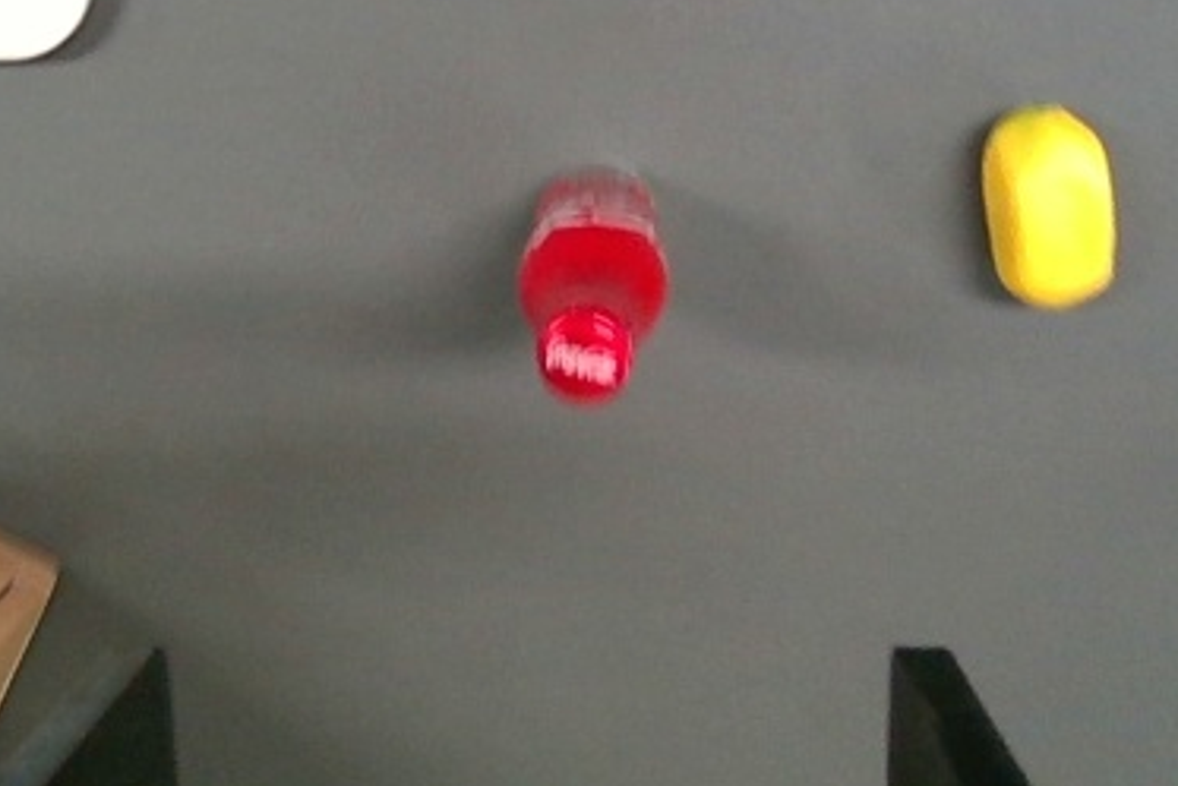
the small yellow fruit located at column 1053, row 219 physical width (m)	0.049
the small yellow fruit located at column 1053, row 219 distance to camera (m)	0.474
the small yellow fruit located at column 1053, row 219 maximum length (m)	0.083
